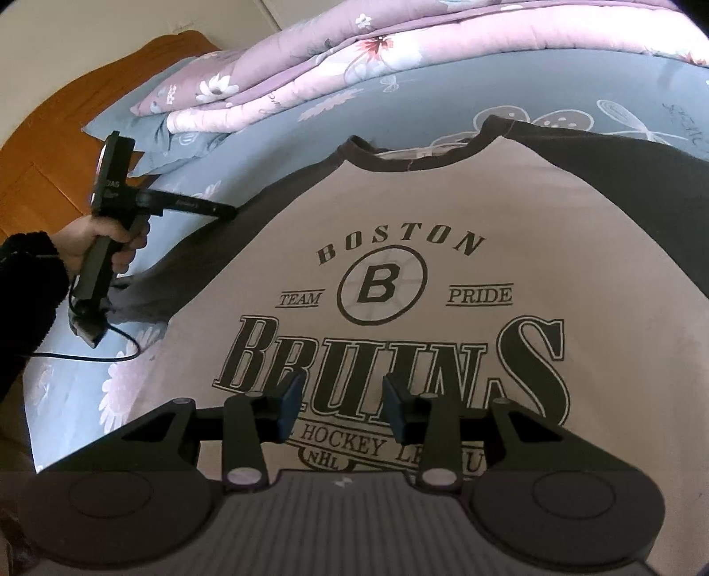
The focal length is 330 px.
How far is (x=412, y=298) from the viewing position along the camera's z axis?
197 mm

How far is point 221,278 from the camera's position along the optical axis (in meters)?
0.313

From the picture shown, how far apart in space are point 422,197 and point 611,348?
7.05 inches

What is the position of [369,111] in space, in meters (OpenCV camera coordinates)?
(0.041, -0.299, 0.450)

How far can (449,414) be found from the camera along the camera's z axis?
3.30 inches

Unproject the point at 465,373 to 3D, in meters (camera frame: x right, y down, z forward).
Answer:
(0.061, 0.035, 0.154)

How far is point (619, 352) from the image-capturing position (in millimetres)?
116

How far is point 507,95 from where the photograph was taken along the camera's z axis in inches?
12.51

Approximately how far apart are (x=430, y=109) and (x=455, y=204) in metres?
0.234

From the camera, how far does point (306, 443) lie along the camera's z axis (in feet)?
0.563

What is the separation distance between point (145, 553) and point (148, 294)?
44.6 centimetres

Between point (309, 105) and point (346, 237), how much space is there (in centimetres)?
58.8

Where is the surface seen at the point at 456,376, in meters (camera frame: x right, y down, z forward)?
(0.057, 0.036, 0.156)

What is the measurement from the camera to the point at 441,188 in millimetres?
243

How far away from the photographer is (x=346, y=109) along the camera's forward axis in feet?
1.682

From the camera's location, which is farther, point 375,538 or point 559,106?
point 559,106

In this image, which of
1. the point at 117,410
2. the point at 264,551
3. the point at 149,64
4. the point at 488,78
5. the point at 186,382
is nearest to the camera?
the point at 264,551

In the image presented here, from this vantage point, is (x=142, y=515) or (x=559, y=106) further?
(x=559, y=106)

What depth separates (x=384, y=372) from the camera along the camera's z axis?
0.580 ft

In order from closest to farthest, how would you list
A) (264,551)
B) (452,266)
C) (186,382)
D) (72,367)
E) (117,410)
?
(264,551), (452,266), (186,382), (117,410), (72,367)

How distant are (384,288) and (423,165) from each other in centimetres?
13.8

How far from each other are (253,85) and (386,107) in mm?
504
